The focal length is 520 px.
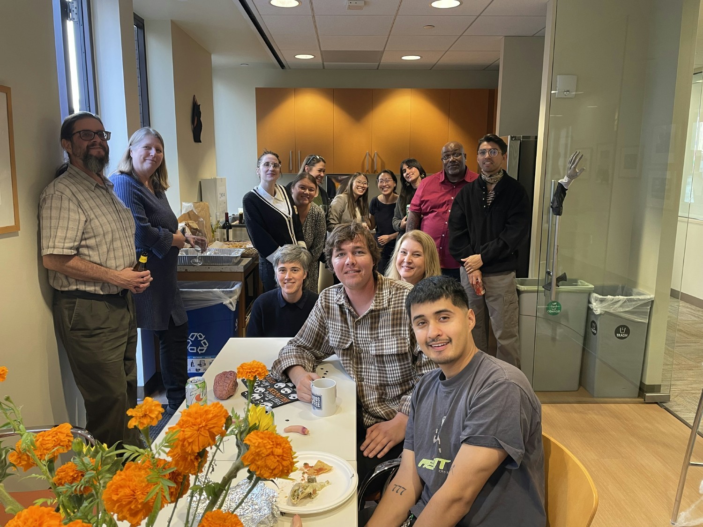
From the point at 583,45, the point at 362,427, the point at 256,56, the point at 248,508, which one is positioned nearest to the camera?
the point at 248,508

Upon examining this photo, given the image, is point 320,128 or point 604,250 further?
point 320,128

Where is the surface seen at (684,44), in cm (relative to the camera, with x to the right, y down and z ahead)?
(191, -126, 296)

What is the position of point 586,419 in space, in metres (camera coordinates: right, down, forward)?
(1.41, 0.94, 3.09)

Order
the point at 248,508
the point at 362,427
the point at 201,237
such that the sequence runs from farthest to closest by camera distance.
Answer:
the point at 201,237, the point at 362,427, the point at 248,508

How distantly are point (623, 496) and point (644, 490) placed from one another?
140 mm

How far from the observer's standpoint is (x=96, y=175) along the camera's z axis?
7.43 ft

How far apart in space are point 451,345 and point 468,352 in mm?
60

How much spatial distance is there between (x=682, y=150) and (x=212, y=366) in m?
2.89

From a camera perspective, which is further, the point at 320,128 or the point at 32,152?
the point at 320,128

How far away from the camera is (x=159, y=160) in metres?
2.87

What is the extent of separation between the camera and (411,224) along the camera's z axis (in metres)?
3.80

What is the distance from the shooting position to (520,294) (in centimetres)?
344

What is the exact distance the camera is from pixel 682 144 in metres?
3.03

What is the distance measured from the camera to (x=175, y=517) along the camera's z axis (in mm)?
1084

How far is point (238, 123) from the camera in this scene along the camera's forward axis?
6.61m

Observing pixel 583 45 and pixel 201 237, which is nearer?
pixel 583 45

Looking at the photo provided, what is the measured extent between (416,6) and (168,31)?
198 centimetres

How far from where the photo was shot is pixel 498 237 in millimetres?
3188

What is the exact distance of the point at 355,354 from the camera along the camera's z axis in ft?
6.25

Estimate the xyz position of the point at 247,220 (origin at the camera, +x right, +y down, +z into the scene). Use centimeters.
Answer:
(-69, -28, 341)

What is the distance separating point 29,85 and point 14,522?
2.04m

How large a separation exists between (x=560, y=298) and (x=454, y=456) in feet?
7.50
